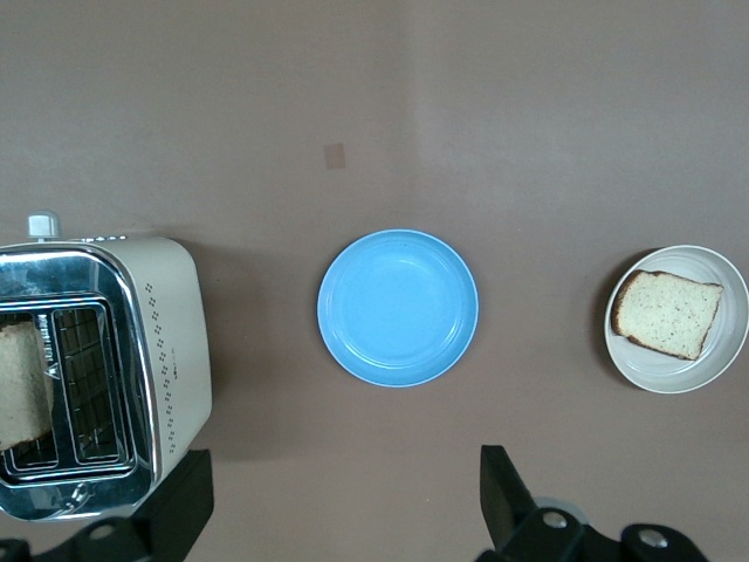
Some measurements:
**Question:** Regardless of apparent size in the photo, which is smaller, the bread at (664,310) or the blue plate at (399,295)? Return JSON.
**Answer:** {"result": "bread"}

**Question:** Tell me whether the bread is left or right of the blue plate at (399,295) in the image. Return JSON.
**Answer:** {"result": "right"}

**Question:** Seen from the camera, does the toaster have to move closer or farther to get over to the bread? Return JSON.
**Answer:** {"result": "farther"}

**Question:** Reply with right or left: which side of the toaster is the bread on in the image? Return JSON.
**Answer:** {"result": "right"}

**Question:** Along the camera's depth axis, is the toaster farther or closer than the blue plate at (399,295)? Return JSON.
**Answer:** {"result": "closer"}

